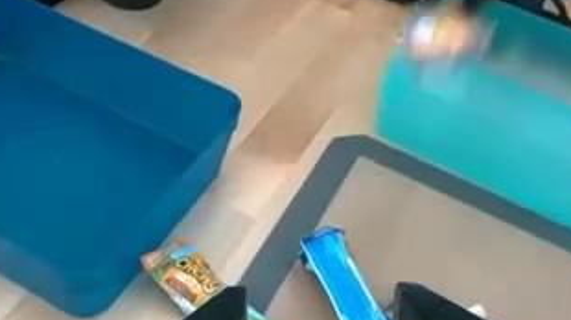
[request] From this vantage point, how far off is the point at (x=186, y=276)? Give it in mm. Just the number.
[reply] 370
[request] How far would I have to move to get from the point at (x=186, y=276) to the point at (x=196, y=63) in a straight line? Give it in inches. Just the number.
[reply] 9.9
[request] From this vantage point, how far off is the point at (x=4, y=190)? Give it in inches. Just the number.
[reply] 16.4
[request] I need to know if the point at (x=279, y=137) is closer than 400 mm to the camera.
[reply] No.
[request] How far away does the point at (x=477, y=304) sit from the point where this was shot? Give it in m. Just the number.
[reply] 0.427
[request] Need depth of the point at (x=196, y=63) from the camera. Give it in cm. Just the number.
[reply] 55.8
